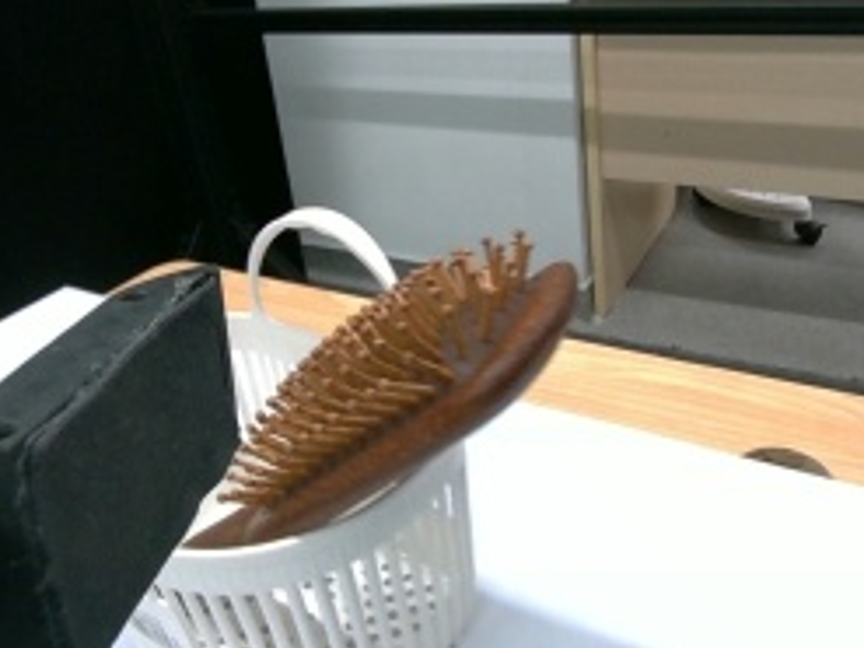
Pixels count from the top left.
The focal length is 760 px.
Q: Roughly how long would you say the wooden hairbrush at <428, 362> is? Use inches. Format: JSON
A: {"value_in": 4.9}
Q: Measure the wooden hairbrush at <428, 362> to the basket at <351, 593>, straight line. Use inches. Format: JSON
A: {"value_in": 3.7}
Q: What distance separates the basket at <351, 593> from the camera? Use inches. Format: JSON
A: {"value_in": 9.3}
